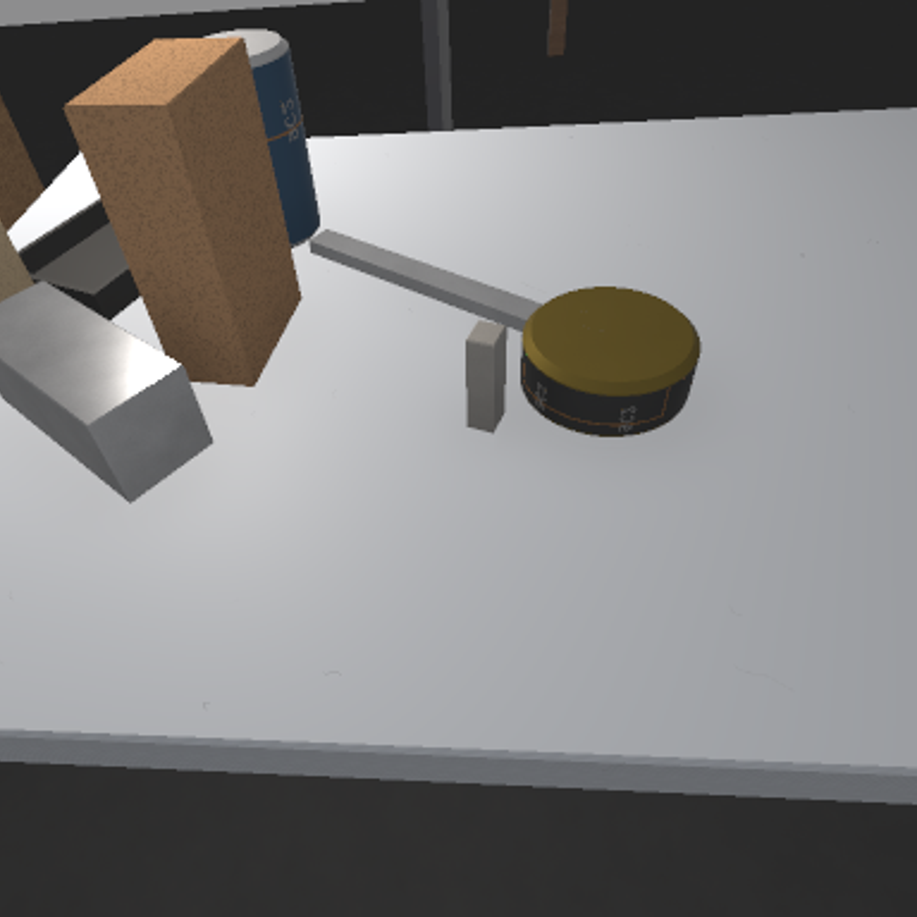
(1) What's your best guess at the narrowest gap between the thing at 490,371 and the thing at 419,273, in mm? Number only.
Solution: 66
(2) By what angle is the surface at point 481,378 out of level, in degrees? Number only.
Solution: 90
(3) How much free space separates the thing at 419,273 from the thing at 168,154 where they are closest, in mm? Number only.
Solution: 44
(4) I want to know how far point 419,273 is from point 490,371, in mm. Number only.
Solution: 144
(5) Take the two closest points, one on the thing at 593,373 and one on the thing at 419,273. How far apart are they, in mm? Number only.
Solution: 10
